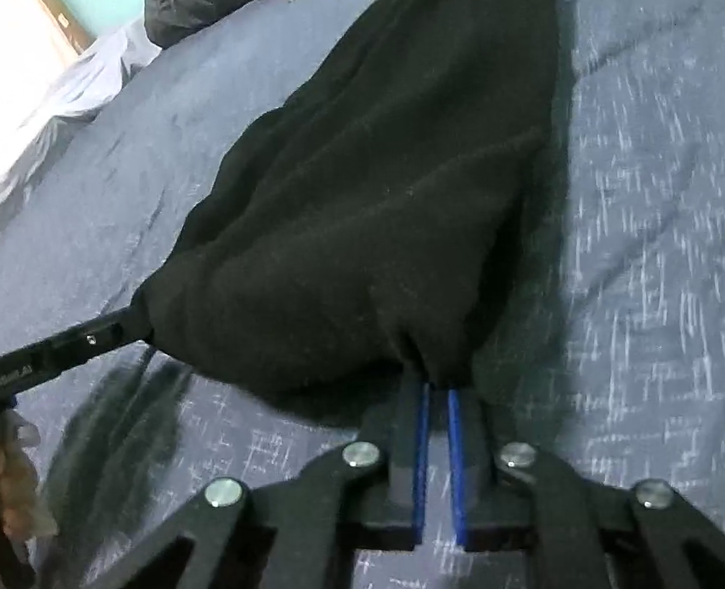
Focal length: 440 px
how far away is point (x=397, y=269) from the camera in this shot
The camera is 156 mm from point (x=397, y=269).

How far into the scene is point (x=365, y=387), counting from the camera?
Maybe 190 mm.

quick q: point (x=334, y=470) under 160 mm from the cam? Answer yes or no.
yes

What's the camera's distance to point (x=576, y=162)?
Somewhere near 207 mm.

